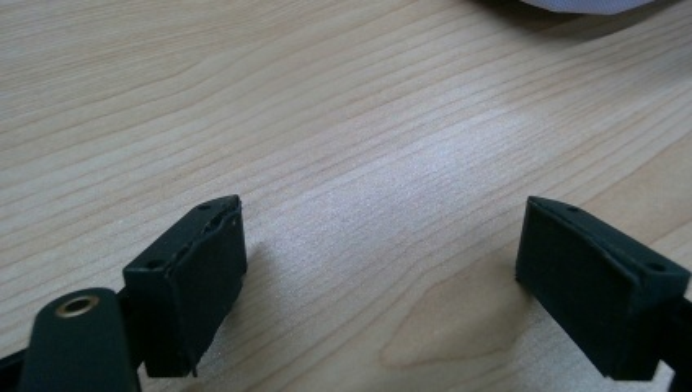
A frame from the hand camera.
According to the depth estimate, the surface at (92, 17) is 0.159 m from the camera.
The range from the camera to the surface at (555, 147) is 0.123 m.
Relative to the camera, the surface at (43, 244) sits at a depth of 0.107 m.
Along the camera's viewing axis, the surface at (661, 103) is 0.132 m out.
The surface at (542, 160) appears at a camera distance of 0.120 m.
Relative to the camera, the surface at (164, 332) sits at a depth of 0.063 m.
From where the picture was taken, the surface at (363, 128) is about 0.127 m away.
